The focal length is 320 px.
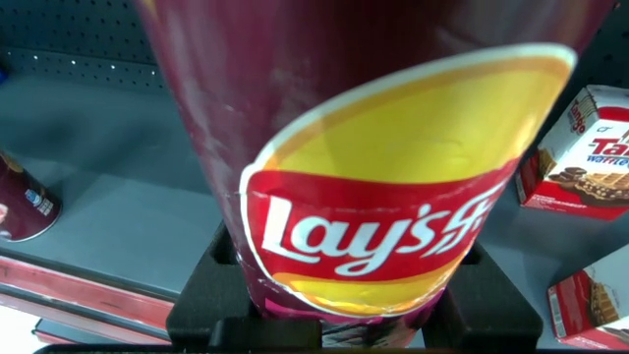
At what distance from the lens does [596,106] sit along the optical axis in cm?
25.0

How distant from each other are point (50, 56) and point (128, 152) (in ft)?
0.773

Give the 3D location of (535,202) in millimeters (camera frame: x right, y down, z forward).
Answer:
(232, 28, 333)

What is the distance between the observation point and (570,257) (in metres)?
0.309

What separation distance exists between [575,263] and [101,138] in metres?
0.568

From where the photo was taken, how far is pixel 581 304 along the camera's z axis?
246 millimetres

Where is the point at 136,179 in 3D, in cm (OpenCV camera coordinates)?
(-21.3, 0.5, 38.7)

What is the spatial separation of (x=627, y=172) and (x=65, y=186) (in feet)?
1.929

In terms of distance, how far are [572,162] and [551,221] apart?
0.255ft

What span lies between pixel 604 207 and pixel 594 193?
2.9cm

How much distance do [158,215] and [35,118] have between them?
283 millimetres

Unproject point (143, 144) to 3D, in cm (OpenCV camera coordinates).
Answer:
(-22.1, -4.1, 42.0)

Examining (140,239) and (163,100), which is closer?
(140,239)

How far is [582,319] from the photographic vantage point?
24.4cm

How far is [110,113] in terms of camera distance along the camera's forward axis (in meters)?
0.458

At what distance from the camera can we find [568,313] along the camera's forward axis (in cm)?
25.9

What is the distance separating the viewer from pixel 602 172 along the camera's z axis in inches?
11.24

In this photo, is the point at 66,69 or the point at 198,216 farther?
the point at 66,69

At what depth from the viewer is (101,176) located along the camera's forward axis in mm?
392

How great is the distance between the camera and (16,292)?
360mm

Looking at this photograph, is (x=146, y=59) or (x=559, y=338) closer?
(x=559, y=338)
